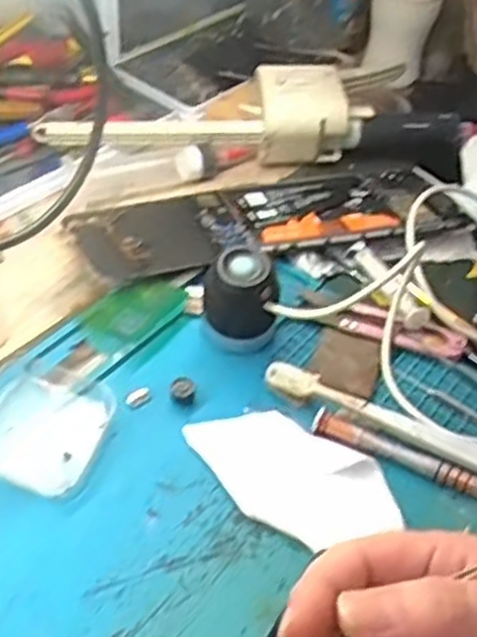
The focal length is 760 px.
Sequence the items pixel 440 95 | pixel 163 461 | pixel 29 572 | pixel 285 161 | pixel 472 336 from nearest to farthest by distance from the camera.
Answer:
pixel 29 572, pixel 163 461, pixel 472 336, pixel 285 161, pixel 440 95

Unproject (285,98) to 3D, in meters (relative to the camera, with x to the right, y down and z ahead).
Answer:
(0.032, -0.153, 0.528)

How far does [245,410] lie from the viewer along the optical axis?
0.401 metres

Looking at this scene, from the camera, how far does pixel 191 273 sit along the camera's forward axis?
44.4cm

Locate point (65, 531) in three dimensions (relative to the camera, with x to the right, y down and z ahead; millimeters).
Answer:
(-78, 96, 341)

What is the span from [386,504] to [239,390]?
0.095m

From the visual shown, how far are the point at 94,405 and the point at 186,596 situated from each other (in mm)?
109

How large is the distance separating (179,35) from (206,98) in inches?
3.82

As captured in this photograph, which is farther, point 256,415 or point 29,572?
point 256,415

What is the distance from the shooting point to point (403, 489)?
14.66 inches

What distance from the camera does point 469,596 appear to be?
21.7 cm

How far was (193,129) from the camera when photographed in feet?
1.780

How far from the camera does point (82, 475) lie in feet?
1.185

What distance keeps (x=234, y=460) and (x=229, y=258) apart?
10.4cm

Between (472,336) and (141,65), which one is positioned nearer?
(472,336)

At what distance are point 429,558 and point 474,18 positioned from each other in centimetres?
50.6

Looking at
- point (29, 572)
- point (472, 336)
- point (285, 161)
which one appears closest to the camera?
point (29, 572)

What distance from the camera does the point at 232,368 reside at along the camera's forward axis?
1.375 ft

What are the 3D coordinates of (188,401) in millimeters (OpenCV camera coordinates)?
(-26, 43, 396)

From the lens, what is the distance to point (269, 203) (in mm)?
504

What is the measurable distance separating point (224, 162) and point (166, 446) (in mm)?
245

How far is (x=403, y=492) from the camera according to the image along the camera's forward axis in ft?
1.218

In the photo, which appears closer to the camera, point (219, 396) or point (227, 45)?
point (219, 396)
